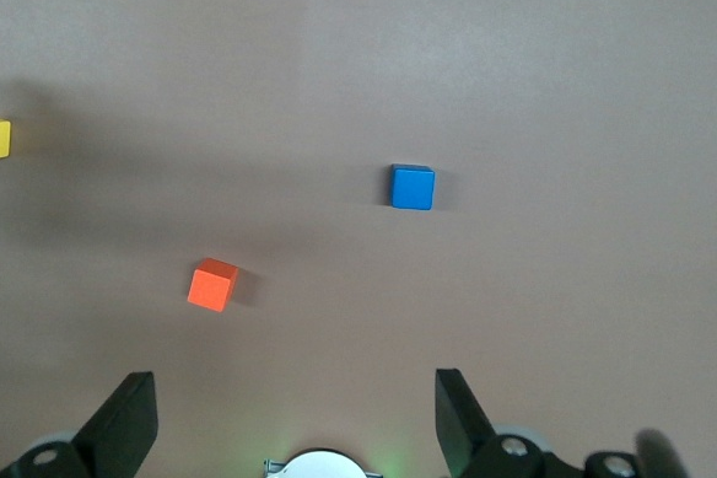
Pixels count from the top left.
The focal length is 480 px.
What lateral offset do the fingertips have to make up to be aligned with the blue block?
A) 12.1 centimeters left
B) 12.1 centimeters right
B
Please tell me how far I should go up or down in the tool frame to center on the blue block.
A) 3.9 centimeters up
B) 3.9 centimeters down
A
Please report the distance between the lens and the blue block.
A) 89.1 centimeters
B) 38.7 centimeters
C) 135.1 centimeters
D) 58.7 centimeters
D
